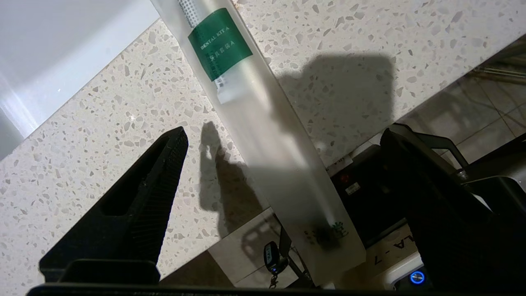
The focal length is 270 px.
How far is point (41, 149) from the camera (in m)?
0.182
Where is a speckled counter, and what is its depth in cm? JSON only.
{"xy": [82, 156], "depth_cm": 18.0}
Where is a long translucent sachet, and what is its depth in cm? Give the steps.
Position in the image: (263, 123)
Opposite edges: (235, 144), (294, 111)
Apparent size = √((294 − 235)² + (144 − 111)²) = 68 px
True size ≈ 4.0 cm
Distance = focal length × true size / apparent size = 270 × 4.0 / 68 = 15.9 cm
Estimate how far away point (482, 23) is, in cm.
13.3
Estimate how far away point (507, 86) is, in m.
0.924
